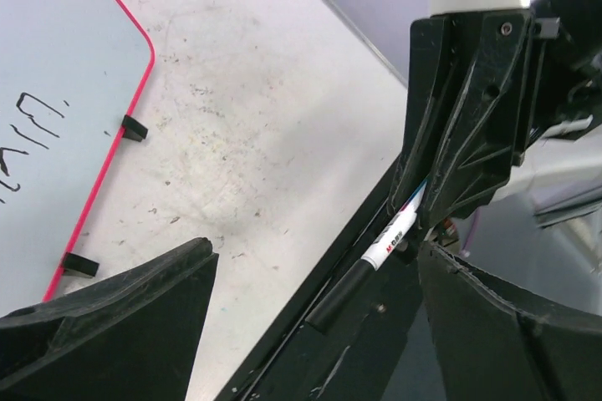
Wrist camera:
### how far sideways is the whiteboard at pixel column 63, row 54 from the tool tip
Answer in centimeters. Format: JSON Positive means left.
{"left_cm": 23.1}

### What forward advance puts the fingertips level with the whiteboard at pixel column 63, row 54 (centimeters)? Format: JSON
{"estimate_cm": 22.1}

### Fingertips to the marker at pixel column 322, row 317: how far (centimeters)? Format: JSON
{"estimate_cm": 3.0}

